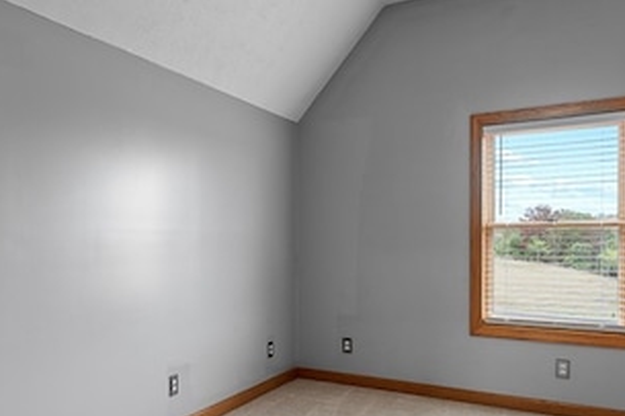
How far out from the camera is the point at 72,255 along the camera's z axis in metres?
2.73

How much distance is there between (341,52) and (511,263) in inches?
84.0

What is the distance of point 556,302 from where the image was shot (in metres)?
4.52

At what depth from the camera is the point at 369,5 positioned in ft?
15.8

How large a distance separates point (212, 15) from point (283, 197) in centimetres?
189

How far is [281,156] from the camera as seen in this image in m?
4.96

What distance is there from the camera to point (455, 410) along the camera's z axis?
437 cm

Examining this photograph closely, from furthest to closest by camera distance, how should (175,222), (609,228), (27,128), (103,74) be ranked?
(609,228)
(175,222)
(103,74)
(27,128)

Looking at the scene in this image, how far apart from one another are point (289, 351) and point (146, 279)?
211 cm

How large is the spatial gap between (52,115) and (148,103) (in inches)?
31.1

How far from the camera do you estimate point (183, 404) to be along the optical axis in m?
3.57

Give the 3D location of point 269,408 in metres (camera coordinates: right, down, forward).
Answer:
(-0.34, 1.48, 4.18)

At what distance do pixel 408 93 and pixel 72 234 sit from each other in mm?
3086

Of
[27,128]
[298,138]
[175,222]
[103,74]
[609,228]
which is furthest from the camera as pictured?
[298,138]

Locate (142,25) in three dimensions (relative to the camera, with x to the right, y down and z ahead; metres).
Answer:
(-0.96, -1.01, 3.11)

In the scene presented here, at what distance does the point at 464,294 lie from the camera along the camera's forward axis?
4.65 metres

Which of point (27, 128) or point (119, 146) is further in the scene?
point (119, 146)

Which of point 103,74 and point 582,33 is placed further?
point 582,33

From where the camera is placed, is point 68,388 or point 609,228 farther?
point 609,228

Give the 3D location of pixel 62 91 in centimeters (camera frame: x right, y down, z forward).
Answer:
(-125, -58, 269)

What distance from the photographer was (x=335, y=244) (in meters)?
5.05

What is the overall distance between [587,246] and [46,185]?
367 centimetres

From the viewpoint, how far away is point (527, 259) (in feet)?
15.1
